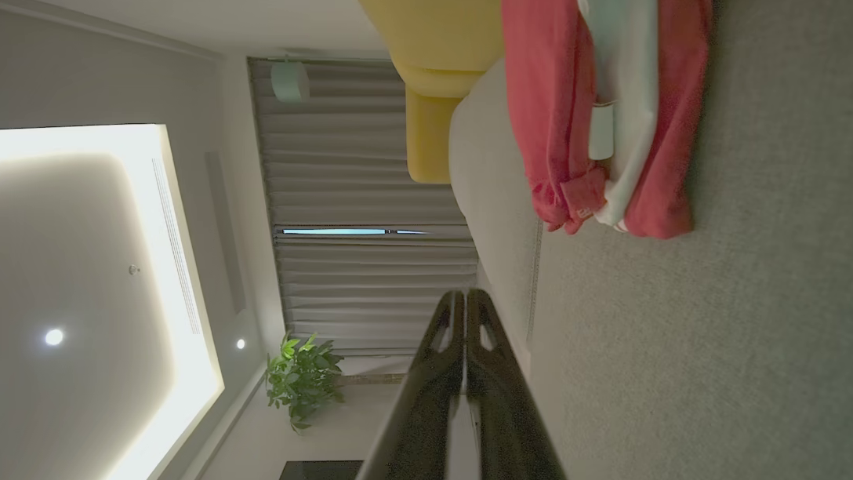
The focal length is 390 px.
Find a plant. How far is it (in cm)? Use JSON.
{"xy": [301, 374], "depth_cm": 329.1}
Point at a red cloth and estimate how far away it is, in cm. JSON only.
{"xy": [545, 30], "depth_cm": 17.2}
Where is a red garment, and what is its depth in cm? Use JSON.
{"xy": [657, 215], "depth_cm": 16.8}
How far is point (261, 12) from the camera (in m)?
1.849
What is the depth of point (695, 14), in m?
0.148
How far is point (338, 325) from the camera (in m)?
4.132
